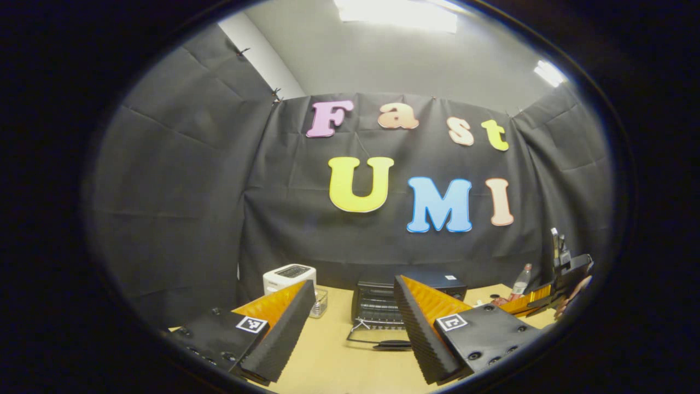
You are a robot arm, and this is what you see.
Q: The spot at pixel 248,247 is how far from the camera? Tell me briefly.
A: About 881 millimeters from the camera.
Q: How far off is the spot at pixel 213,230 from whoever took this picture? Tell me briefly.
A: Estimated at 657 millimeters.
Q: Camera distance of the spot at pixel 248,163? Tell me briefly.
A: Maybe 895 millimeters.
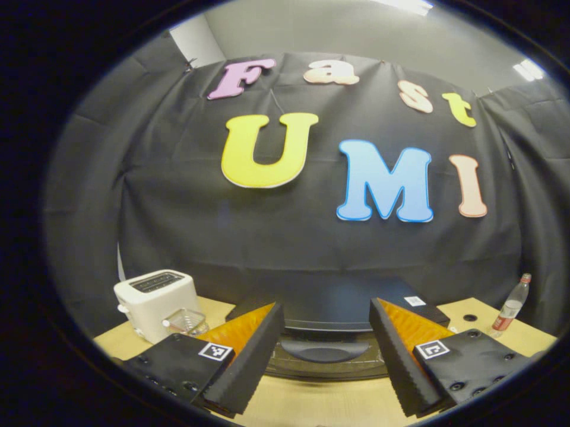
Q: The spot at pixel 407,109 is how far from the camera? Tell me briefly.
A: About 571 millimeters from the camera.
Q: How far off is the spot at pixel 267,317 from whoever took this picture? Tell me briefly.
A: Estimated at 116 millimeters.
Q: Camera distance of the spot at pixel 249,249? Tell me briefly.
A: Maybe 605 millimeters.
